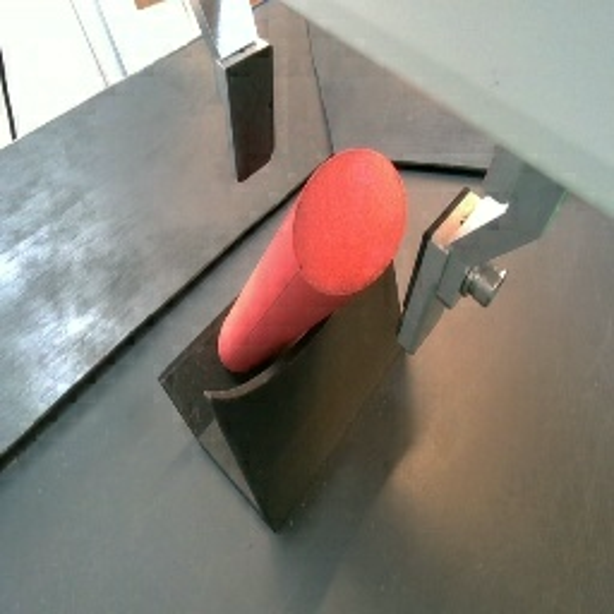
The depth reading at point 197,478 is twenty-three centimetres.
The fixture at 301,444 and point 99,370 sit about twenty-four centimetres from each other.
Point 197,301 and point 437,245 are twenty-nine centimetres apart.
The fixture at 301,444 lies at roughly nineteen centimetres from the camera.
